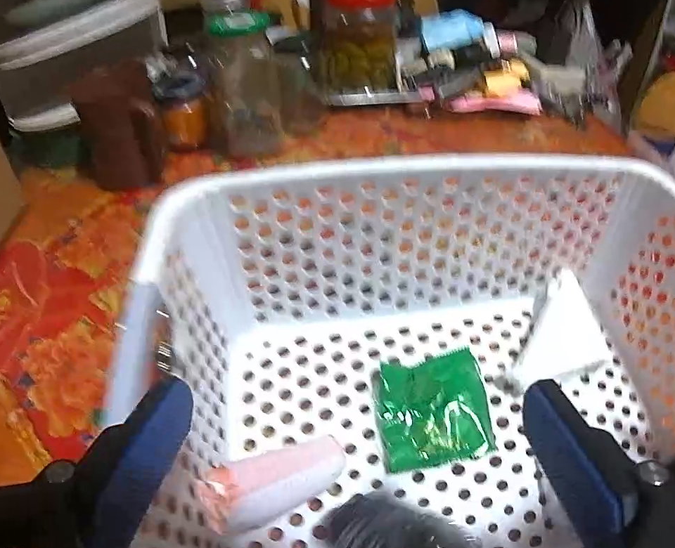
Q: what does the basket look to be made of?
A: white plastic
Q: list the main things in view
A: basket, green packet, pink and white roll-shaped item, white triangular item, dark item at the bottom edge, jars, brown pitcher, gripper fingers
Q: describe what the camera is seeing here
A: A gripper is held over a white perforated basket with a few small items in it, on a table with a red-orange patterned cover and jars and clutter behind.
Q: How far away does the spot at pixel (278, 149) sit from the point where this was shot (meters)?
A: 0.442 m, roughly.
